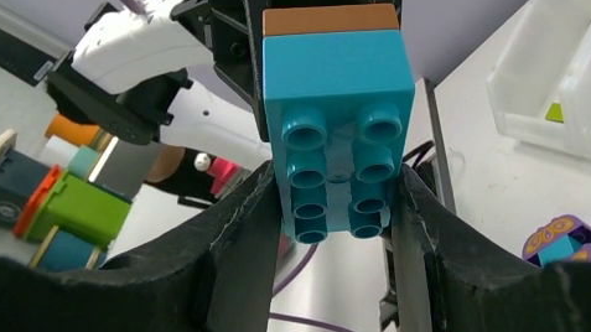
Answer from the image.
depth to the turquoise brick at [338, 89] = 10.0 cm.
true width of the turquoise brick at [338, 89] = 3.0 cm.
